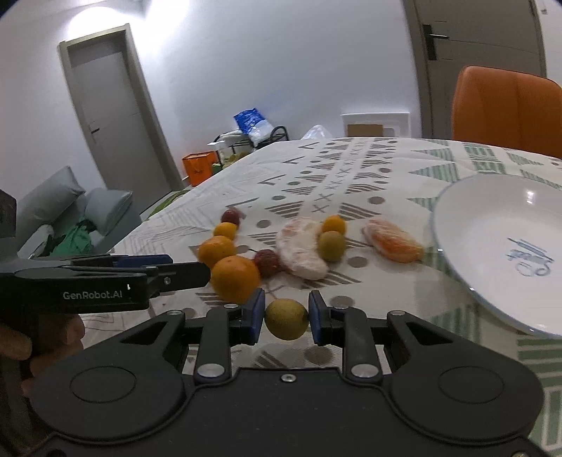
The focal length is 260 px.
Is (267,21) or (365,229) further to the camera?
(267,21)

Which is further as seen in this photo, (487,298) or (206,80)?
(206,80)

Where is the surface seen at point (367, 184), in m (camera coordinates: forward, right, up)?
(0.316, 0.099, 0.060)

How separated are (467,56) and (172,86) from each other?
2.521m

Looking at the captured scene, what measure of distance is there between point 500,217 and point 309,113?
1.744 m

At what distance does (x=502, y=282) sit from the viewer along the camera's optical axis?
15.1 cm

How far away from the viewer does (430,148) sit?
386 millimetres

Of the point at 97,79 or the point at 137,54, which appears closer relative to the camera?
the point at 97,79

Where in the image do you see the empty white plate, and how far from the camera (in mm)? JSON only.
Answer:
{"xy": [492, 253], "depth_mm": 176}

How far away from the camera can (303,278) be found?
0.726 feet

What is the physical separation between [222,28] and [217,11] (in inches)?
7.03

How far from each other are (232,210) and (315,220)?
10.3cm

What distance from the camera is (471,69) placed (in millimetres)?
470

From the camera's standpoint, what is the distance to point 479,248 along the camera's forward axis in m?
0.185

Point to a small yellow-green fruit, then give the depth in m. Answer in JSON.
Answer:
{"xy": [286, 319], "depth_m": 0.116}

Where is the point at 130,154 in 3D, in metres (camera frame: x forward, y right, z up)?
(2.232, -1.610, 0.789)

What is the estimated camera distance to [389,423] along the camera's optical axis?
38 mm

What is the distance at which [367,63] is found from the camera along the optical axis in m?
1.326

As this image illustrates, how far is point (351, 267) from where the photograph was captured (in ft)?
0.719
